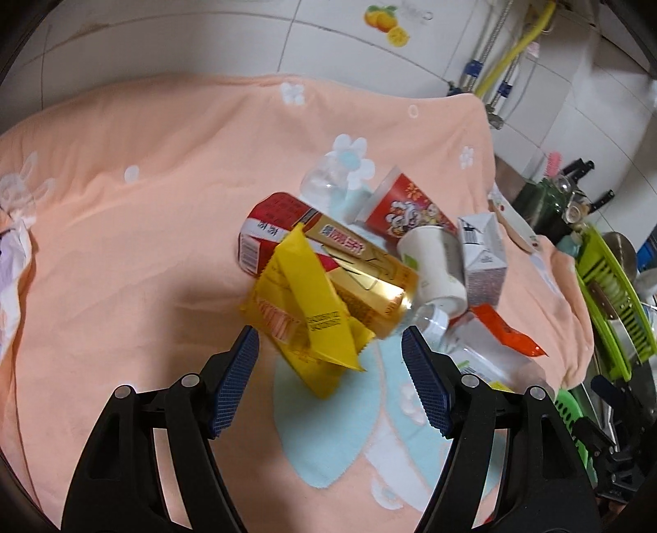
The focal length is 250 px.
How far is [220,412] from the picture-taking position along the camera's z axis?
65 millimetres

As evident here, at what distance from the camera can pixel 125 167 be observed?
210 mm

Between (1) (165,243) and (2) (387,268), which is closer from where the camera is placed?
(2) (387,268)

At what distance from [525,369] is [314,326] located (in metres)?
0.266

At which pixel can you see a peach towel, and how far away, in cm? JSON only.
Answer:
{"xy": [144, 229], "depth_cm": 20.6}

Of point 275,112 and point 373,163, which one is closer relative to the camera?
point 275,112

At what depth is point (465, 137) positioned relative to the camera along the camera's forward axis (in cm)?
40.1

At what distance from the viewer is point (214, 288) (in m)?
0.197

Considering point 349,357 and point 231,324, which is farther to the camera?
point 231,324

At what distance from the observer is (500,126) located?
1.455ft

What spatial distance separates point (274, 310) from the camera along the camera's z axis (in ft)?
0.513

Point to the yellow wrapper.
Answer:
(304, 315)

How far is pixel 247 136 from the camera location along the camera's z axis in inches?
10.61

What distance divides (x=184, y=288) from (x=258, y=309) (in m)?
0.076

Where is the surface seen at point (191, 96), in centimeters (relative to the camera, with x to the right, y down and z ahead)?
(-15.7, -18.9, 20.6)

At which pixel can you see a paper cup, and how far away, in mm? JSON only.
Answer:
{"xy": [435, 266], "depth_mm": 223}

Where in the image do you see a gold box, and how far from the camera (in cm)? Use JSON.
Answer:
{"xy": [365, 271], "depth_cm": 17.6}

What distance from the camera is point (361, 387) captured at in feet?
0.593

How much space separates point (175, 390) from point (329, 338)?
0.081 meters

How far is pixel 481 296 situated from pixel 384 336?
12.0cm

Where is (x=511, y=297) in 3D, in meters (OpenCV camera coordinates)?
(0.277, 0.050, 0.315)
